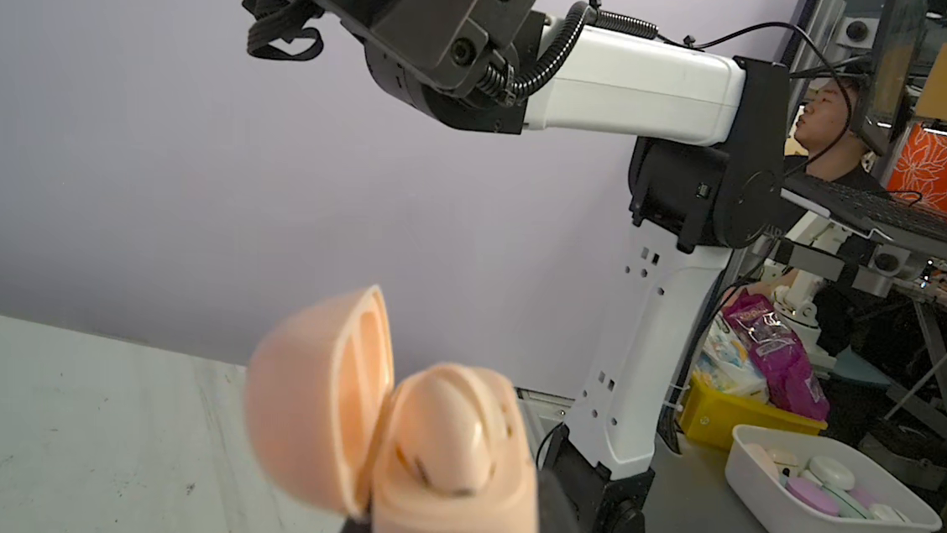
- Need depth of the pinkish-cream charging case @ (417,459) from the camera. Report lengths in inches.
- 2.9 in from the camera.
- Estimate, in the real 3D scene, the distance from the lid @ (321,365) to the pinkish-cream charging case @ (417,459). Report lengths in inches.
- About 0.7 in.
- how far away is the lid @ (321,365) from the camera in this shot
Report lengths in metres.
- About 0.077 m from the camera.
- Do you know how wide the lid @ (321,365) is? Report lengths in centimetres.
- 2.0 cm, roughly.
